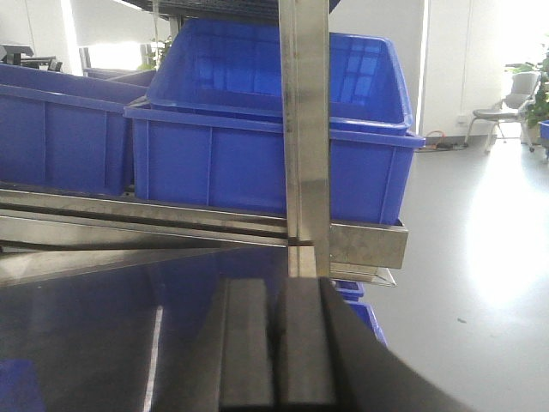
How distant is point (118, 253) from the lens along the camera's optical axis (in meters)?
0.63

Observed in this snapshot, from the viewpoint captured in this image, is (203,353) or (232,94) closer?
(203,353)

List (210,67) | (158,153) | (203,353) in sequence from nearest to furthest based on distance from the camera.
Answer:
(203,353), (158,153), (210,67)

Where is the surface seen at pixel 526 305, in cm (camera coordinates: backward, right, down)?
(-168.1, 98.7, 44.9)

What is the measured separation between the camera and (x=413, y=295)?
5.898ft

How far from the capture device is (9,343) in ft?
1.37

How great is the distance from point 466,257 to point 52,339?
2.04 m

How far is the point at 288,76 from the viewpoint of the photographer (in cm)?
56.9

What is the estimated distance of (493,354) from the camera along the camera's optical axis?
142.3 centimetres

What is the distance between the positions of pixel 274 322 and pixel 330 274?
63.6 cm

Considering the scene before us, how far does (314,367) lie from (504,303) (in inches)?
74.93

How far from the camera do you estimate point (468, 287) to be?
183.2cm

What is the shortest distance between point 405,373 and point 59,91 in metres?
0.97

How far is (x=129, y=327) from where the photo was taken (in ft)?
1.43

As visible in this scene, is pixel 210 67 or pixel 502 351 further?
pixel 502 351

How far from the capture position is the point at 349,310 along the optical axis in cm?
10.0

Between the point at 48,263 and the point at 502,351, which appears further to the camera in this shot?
the point at 502,351

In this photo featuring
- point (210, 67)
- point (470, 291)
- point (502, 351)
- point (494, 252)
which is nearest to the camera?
point (210, 67)

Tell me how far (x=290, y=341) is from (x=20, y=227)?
0.68 metres

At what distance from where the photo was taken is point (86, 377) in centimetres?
36.5

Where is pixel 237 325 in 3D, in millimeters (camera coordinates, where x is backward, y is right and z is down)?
(-92, -8, 29)

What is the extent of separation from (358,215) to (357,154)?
10.2 cm

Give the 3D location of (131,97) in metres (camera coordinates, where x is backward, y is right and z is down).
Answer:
(-0.904, -0.303, -0.199)
